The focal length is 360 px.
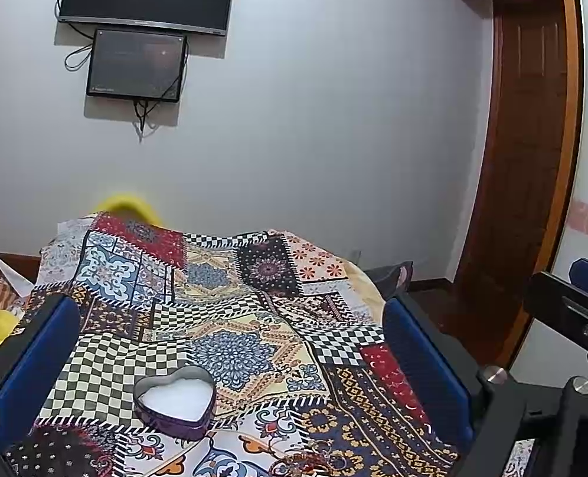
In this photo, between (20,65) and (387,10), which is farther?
(387,10)

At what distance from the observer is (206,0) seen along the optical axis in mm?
1257

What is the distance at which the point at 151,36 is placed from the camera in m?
1.226

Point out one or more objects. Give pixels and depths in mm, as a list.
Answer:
- patterned bedspread (230, 315): 627 mm

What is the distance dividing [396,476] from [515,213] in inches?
78.09

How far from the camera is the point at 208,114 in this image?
1499 mm

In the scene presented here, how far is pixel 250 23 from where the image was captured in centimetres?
142.3

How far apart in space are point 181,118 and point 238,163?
0.334 m

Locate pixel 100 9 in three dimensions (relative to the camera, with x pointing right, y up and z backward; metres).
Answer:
(-0.758, 0.924, -1.099)

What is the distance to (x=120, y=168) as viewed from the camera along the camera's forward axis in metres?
1.431

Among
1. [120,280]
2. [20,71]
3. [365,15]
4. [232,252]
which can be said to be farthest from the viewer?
[365,15]

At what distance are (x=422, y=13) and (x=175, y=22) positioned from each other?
4.649ft

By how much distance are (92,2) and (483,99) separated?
2327 mm

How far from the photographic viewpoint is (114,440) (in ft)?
1.071

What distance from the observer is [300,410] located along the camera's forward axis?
40.1cm

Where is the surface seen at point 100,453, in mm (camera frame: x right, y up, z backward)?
(-188, -238, -295)

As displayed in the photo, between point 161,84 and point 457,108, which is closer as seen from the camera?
point 161,84

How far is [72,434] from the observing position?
308 millimetres
